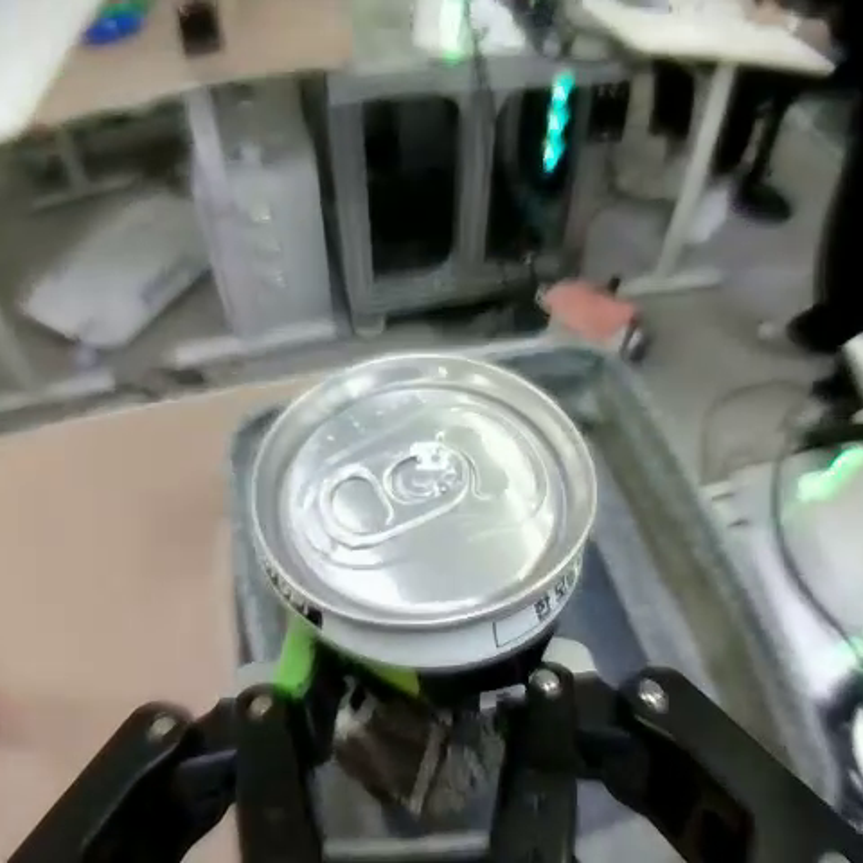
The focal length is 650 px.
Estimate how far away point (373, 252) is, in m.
1.496
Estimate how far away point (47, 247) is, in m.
2.047
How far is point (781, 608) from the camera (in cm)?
46.9
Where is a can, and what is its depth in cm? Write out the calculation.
Pixel: (423, 493)
Edge pixels: (254, 468), (582, 550)
Size in the image = sqrt((582 - 254)**2 + (550 - 468)**2) = 338 px
Real size ~ 5.5 cm
Depth = focal length * real size / size in the image = 650 * 5.5 / 338 = 10.6 cm
